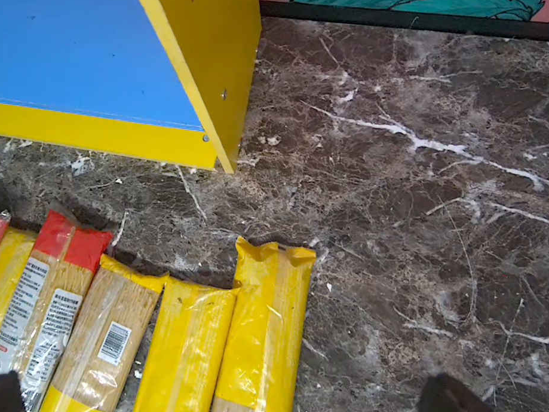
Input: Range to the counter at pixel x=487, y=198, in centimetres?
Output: 49.8 cm
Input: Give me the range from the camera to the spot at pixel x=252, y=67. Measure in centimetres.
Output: 51.5 cm
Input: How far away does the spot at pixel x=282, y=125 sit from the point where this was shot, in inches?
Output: 20.4 in
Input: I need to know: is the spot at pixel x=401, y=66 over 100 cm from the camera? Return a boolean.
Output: false
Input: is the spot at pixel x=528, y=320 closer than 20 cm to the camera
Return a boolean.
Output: false
